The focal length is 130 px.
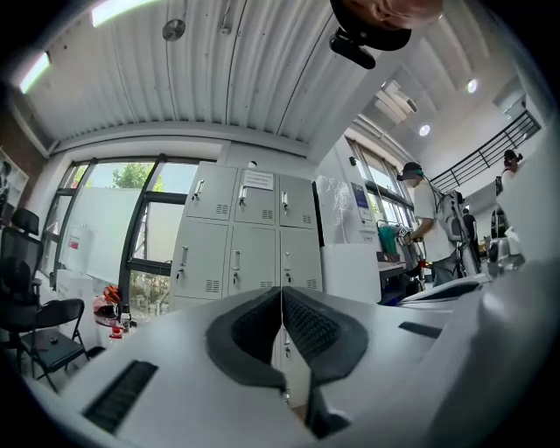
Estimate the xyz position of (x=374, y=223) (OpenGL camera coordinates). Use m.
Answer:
(1.486, 0.001, -1.829)

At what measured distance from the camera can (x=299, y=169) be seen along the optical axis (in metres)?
1.706

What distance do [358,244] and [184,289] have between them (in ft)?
3.913

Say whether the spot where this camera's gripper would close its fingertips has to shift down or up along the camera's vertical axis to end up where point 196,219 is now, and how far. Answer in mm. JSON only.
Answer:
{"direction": "up", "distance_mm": 80}

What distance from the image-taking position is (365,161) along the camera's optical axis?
304.2cm

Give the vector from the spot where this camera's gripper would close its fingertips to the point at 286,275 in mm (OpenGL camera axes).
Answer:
(31, -253, -642)

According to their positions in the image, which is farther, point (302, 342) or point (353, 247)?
point (353, 247)

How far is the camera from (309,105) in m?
1.251

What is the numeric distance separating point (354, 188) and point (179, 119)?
2785mm

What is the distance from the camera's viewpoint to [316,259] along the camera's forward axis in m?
0.849

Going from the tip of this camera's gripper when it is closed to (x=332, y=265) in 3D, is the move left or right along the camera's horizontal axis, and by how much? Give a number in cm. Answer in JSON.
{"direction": "right", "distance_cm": 34.9}

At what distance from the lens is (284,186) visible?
974 mm

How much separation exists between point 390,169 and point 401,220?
2253mm

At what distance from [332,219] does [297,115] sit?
1.397 metres

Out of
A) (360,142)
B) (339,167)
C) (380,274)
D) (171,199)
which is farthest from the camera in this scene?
(360,142)

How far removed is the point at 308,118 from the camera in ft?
4.674

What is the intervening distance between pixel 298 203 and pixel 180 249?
818 mm

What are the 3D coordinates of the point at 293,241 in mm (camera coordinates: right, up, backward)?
(88, -118, -840)

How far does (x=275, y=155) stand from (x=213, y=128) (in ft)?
2.937

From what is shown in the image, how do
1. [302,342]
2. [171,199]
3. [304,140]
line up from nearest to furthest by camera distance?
[302,342]
[171,199]
[304,140]

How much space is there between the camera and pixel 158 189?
4.382ft

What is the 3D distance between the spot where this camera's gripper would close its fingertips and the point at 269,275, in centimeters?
66.1

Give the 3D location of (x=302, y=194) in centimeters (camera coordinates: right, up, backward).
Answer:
(17.3, 22.5, -100.0)

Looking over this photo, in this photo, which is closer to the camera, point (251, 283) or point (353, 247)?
point (251, 283)

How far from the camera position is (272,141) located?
1588 mm

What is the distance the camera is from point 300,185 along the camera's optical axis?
3.371 ft

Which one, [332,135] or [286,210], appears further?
[332,135]
